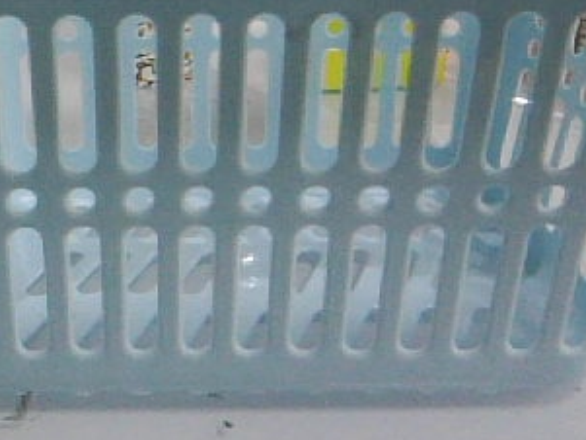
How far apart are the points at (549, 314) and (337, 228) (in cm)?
8.5
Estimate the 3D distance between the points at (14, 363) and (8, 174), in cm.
7.6
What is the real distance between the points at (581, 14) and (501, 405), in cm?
15.4
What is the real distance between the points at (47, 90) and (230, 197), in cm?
6.9
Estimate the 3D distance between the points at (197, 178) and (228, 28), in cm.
5.2
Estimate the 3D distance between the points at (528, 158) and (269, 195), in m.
0.083
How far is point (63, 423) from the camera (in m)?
0.348
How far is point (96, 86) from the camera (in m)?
0.293
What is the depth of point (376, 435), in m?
0.343
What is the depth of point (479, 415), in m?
0.351
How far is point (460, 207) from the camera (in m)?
0.312
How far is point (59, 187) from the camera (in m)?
0.308
